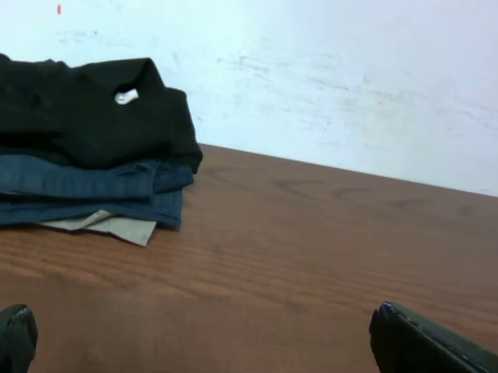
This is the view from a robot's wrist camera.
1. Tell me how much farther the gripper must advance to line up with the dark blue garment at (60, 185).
Approx. 0.226 m
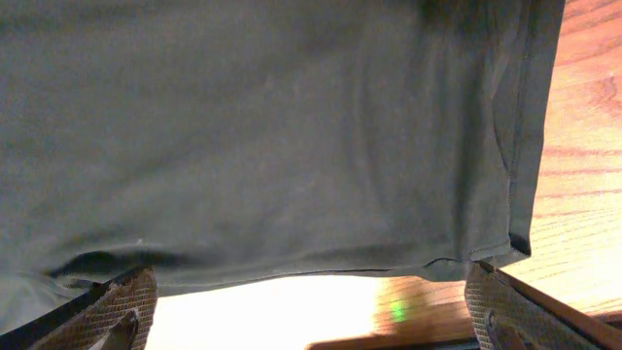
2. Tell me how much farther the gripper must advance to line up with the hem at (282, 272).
Approx. 0.135 m
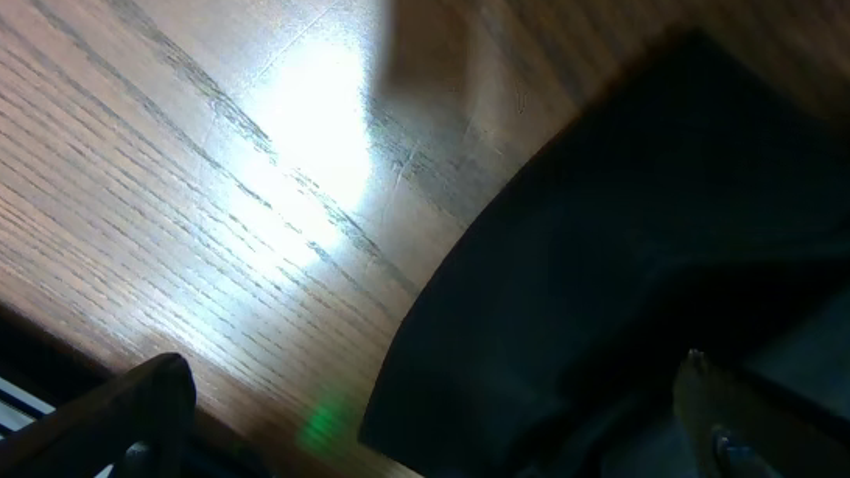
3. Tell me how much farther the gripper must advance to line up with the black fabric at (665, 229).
Approx. 0.068 m
